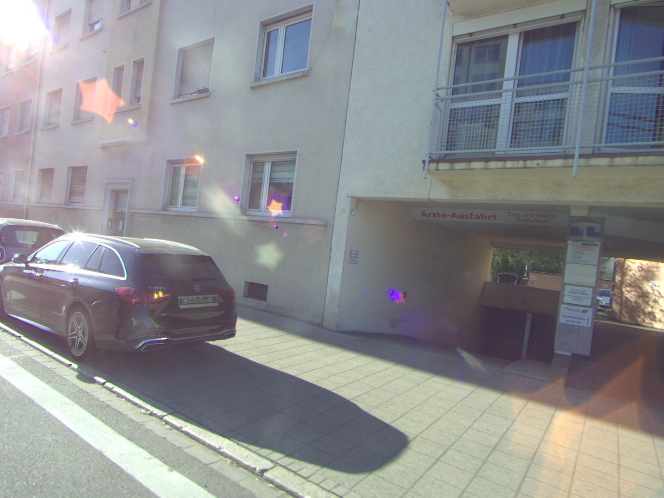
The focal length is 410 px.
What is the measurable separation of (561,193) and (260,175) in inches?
248

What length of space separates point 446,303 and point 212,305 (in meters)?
9.76

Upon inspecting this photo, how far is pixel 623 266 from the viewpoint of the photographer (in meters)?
16.9

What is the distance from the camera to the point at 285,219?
29.3 feet

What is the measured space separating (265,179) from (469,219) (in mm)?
4909

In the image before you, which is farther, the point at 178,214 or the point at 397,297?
the point at 178,214

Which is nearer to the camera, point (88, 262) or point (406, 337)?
point (88, 262)

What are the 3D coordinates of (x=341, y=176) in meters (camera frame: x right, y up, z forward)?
(0.18, 1.39, 8.26)

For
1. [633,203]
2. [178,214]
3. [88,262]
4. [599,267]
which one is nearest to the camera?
[88,262]

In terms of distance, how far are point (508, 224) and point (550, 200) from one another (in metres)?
3.26

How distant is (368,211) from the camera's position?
8670 millimetres

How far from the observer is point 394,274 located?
10014 millimetres

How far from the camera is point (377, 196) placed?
7801 millimetres

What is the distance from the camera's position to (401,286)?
10.4 metres

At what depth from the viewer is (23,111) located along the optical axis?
1885 cm

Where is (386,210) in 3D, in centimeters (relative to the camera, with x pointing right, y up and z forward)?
(123, 84, 935)

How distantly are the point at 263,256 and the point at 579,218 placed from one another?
6.25 m

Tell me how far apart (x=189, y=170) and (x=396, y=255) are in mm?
6250

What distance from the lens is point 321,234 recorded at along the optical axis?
846 cm

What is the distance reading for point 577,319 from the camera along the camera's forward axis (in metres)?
7.26

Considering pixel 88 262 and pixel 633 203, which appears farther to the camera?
pixel 633 203

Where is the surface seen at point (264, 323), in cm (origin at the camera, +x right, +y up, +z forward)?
(-130, -140, 784)

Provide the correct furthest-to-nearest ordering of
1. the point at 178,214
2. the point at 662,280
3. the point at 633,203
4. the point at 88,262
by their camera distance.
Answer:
the point at 662,280
the point at 178,214
the point at 633,203
the point at 88,262
